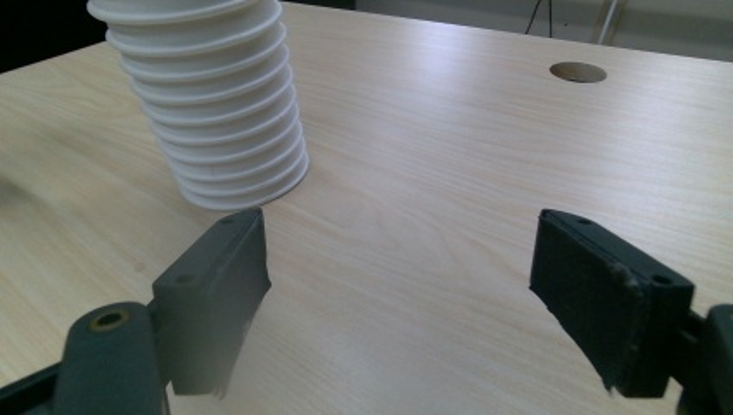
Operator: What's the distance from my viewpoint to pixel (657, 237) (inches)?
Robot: 7.7 inches
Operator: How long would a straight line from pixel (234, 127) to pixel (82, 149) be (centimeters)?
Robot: 17.9 centimeters
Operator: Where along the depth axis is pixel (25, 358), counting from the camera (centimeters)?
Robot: 16.0 centimeters
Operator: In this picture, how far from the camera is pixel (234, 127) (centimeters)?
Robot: 19.6 centimeters
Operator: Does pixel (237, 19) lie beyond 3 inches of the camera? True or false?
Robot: true
